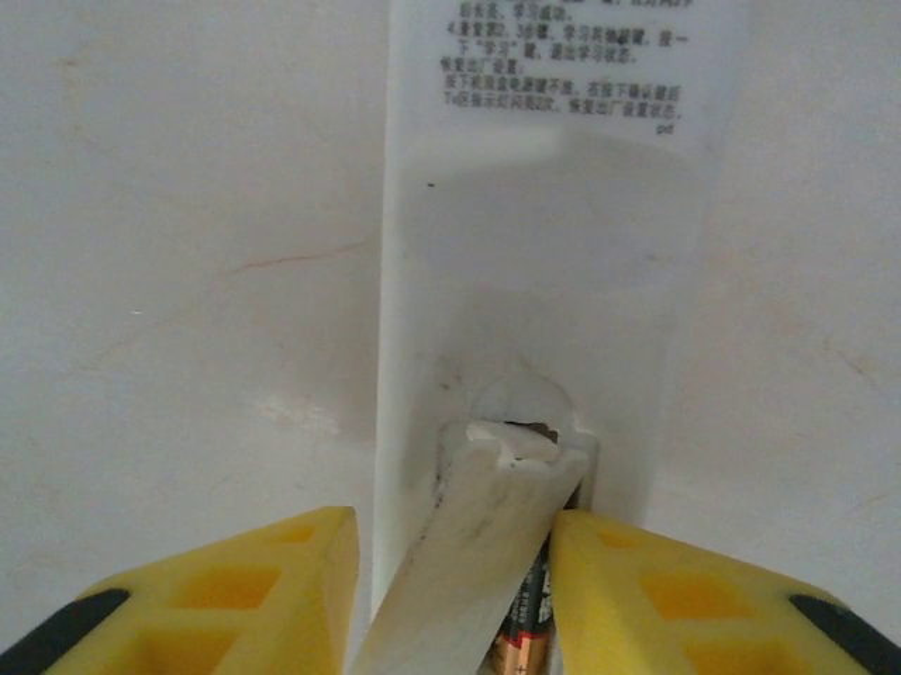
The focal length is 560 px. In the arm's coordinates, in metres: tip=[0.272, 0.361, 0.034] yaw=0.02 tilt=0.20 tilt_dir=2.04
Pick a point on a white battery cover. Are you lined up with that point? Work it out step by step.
White battery cover: at (507, 519)
Going straight down, the gripper lands at: (455, 535)
Gap right in the picture ~ 0.008 m
Gap up in the picture ~ 0.007 m
Picture right, in the arm's axes = (cos(yaw), sin(yaw)) = (cos(0.02), sin(0.02)) = (1.000, 0.020)
Picture up, in the arm's axes = (-sin(yaw), cos(yaw)) = (-0.020, 1.000)
Move = gap right * picture right + gap up * picture up = 0.008 * (1.000, 0.020) + 0.007 * (-0.020, 1.000) = (0.008, 0.007) m
Target = tip + move = (0.272, 0.361) + (0.008, 0.007) = (0.280, 0.368) m
Distance to move = sqrt(0.008**2 + 0.007**2) = 0.011 m
Lined up (within 0.02 m)? 0.011 < 0.02, so yes
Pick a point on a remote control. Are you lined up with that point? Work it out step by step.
Remote control: at (549, 211)
Going straight down, the gripper lands at: (455, 535)
Gap right in the picture ~ 0.012 m
Gap up in the picture ~ 0.054 m
Picture right, in the arm's axes = (cos(yaw), sin(yaw)) = (cos(0.02), sin(0.02)) = (1.000, 0.020)
Picture up, in the arm's axes = (-sin(yaw), cos(yaw)) = (-0.020, 1.000)
Move = gap right * picture right + gap up * picture up = 0.012 * (1.000, 0.020) + 0.054 * (-0.020, 1.000) = (0.011, 0.054) m
Target = tip + move = (0.272, 0.361) + (0.011, 0.054) = (0.283, 0.415) m
Distance to move = sqrt(0.011**2 + 0.054**2) = 0.055 m
Lined up (within 0.02 m)? 0.055 >= 0.02, so no
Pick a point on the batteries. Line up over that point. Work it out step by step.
Batteries: at (523, 637)
Going straight down, the gripper lands at: (455, 535)
Gap right in the picture ~ 0.012 m
Gap up in the picture ~ -0.019 m
Picture right, in the arm's axes = (cos(yaw), sin(yaw)) = (cos(0.02), sin(0.02)) = (1.000, 0.020)
Picture up, in the arm's axes = (-sin(yaw), cos(yaw)) = (-0.020, 1.000)
Move = gap right * picture right + gap up * picture up = 0.012 * (1.000, 0.020) + (-0.019) * (-0.020, 1.000) = (0.012, -0.019) m
Target = tip + move = (0.272, 0.361) + (0.012, -0.019) = (0.284, 0.342) m
Distance to move = sqrt(0.012**2 + (-0.019)**2) = 0.022 m
Lined up before moving (within 0.02 m)? 0.022 >= 0.02, so no
